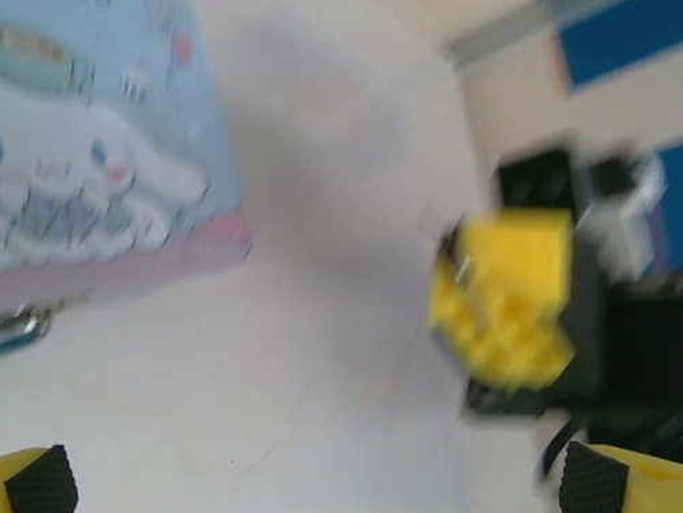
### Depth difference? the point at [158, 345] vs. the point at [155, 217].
Approximately 7.3cm.

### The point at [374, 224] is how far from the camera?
I'd estimate 48.1cm.

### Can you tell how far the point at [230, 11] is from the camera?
The camera is 39.3cm from the point at [230, 11].

